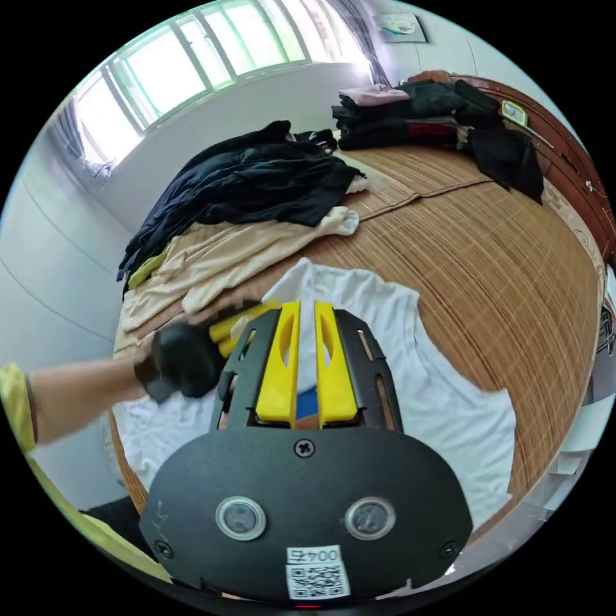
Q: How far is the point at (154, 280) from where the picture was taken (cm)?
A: 49.9 centimeters
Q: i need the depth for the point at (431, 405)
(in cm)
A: 23.0 centimeters
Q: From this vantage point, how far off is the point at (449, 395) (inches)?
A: 8.9 inches
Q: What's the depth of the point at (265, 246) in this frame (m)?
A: 0.419 meters
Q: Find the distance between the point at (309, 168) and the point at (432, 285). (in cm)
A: 50.1 centimeters
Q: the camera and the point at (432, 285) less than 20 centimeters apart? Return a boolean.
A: false
